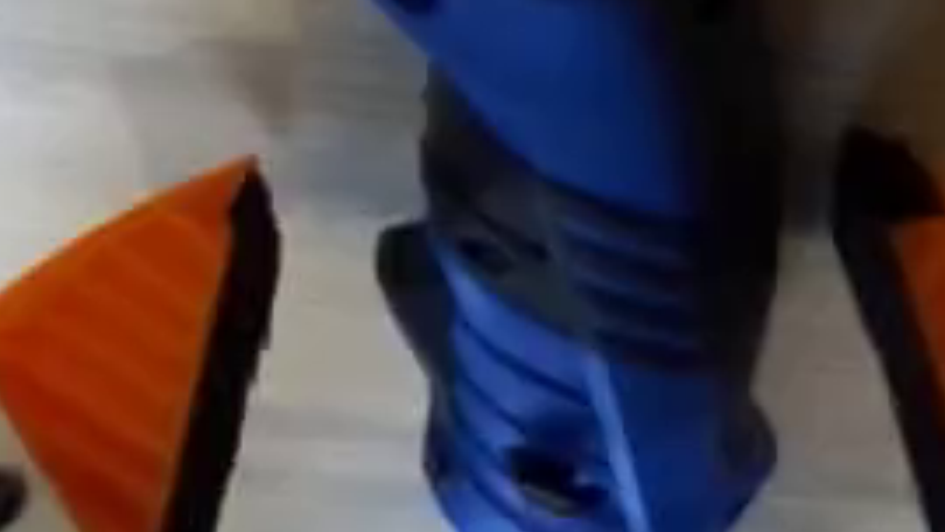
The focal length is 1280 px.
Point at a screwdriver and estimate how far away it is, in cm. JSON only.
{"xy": [572, 232], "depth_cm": 18.3}
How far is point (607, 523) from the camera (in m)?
0.214
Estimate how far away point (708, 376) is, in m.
0.199
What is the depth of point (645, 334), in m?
0.192
